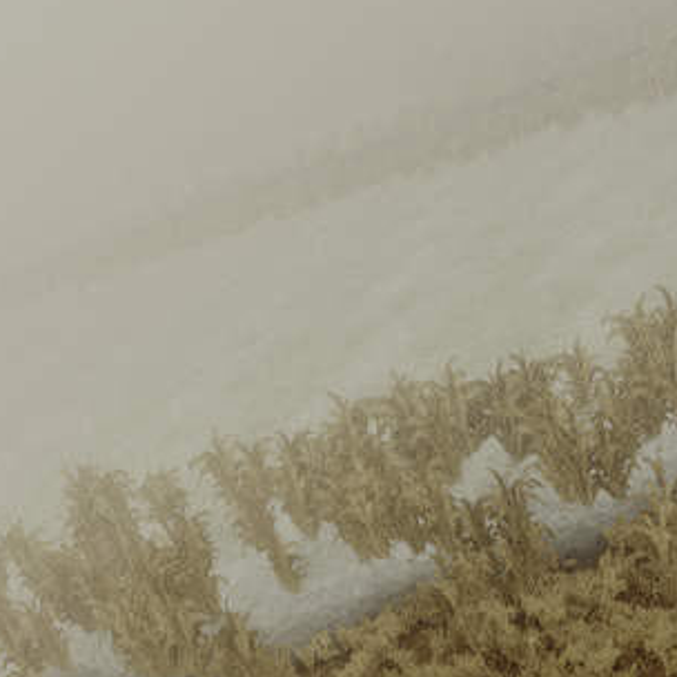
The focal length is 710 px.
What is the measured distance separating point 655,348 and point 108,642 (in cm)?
997

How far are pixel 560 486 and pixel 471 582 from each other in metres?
2.50

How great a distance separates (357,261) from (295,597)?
56.5ft

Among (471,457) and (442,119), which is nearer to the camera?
(471,457)

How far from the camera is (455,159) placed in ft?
103

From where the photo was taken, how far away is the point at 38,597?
1301cm

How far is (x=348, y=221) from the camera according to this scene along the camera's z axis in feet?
104

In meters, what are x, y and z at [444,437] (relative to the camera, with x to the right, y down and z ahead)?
(1.64, 1.65, 11.80)

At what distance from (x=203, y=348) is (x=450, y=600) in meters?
16.5

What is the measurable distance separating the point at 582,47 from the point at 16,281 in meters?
34.0

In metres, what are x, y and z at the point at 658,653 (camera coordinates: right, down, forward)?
(3.28, 3.32, 7.66)

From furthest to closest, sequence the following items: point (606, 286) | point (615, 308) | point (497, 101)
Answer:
1. point (497, 101)
2. point (606, 286)
3. point (615, 308)

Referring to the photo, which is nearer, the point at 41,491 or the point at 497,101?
the point at 41,491

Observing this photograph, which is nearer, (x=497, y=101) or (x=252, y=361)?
(x=252, y=361)

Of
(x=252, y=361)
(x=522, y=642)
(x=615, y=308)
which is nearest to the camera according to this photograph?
(x=522, y=642)

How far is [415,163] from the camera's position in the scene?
33.3m

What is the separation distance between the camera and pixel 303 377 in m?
19.1

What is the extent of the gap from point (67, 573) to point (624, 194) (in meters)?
19.2

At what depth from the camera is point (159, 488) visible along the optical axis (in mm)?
13661

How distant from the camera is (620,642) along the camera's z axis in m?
8.09

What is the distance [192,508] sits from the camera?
1461 centimetres

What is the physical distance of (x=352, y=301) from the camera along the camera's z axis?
2297cm
